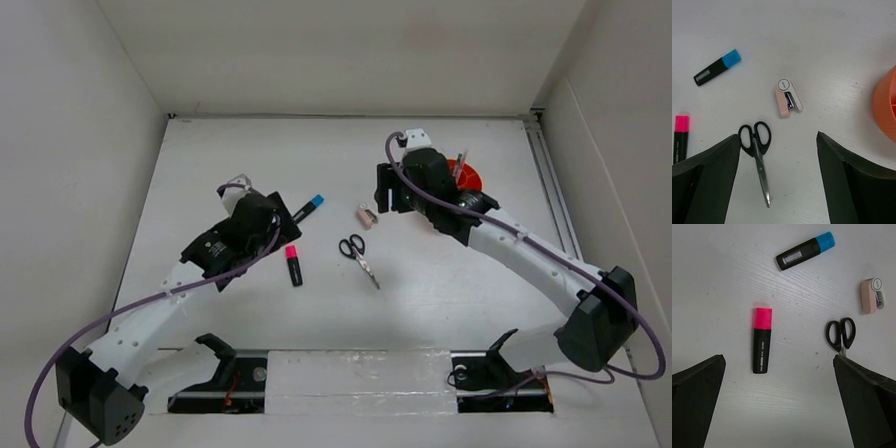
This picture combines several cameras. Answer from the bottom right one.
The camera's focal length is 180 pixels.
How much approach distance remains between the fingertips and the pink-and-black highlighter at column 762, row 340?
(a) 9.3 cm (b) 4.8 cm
a
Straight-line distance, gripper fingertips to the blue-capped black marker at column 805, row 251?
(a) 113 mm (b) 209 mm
b
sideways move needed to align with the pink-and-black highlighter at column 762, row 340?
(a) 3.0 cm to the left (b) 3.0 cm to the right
a
